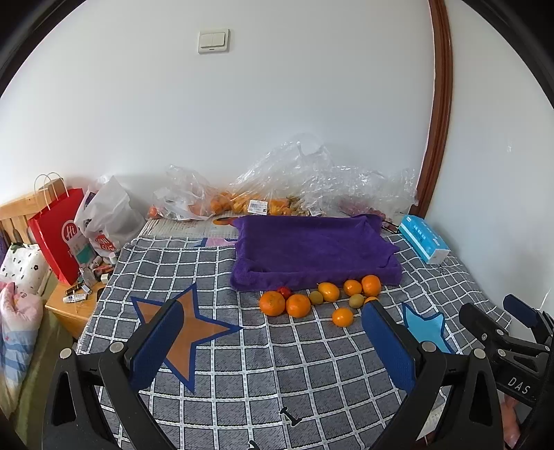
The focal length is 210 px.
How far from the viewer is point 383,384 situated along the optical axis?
227 mm

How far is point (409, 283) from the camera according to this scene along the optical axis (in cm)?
39.7

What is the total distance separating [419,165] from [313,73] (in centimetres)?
52.5

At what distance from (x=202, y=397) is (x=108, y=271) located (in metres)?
0.59

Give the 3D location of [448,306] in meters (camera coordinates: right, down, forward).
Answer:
(0.385, 0.144, 0.336)

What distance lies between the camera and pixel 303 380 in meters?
0.24

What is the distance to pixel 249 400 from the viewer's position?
210mm

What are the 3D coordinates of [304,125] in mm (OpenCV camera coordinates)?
(90, -343, 563)

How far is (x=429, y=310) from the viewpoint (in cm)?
33.1

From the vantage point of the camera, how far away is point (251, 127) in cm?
55.4

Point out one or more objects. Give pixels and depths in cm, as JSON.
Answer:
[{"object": "empty purple tray", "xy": [312, 249], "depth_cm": 48.0}, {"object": "fruits", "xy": [319, 299], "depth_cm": 35.0}, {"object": "checked cloth", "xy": [242, 363], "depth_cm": 25.2}]

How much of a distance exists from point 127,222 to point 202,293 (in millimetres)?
403

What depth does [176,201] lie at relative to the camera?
49.1 cm

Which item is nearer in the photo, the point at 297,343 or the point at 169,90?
the point at 297,343

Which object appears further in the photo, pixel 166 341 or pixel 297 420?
pixel 297 420

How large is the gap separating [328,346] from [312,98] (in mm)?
622

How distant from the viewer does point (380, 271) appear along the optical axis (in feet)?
1.27

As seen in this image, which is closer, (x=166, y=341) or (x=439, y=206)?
(x=166, y=341)
